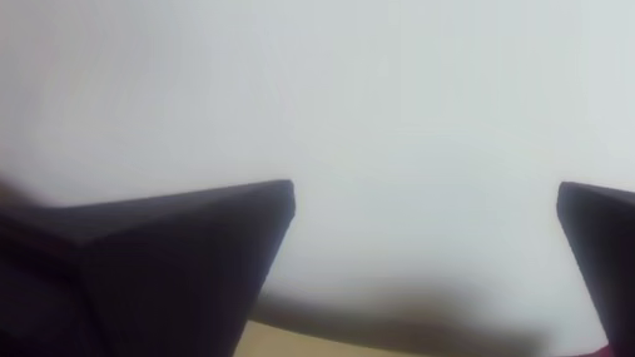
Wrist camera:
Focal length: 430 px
Along the viewing direction, how far away is the surface at (507,234)?
A. 38.8 in
B. 74.3 in
C. 20.2 in
D. 142.4 in
C
Estimate depth: the surface at (593,332).
A. 10.6 in
B. 22.7 in
B
What distance separates the surface at (593,332) from the surface at (228,133)?
A. 40.8 in
B. 25.0 in
B
Depth reading at the surface at (356,95)?
A. 12.7 in
B. 18.5 in
B
Q: distance between the surface at (519,305) and the surface at (626,338)?
A. 22.8 in
B. 79.9 in
C. 149.6 in
D. 42.7 in
A
The surface at (626,338) or the surface at (228,133): which one is nearer the camera?
A. the surface at (626,338)
B. the surface at (228,133)
A
